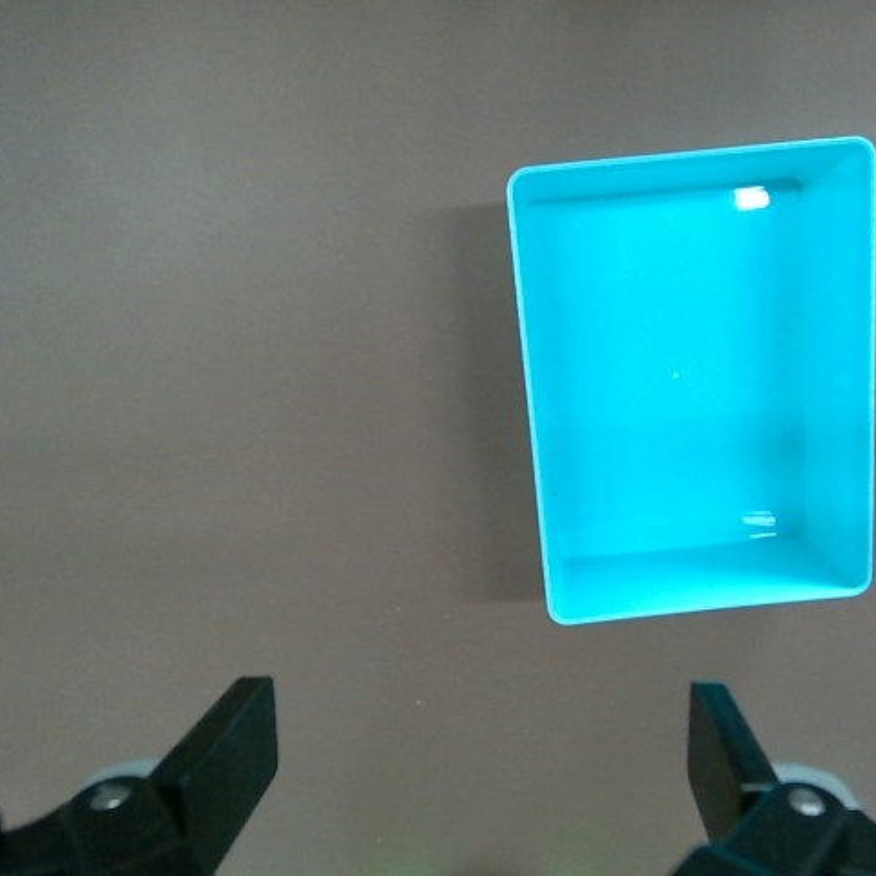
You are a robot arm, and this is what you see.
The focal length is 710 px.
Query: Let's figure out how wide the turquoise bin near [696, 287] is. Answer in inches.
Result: 10.2
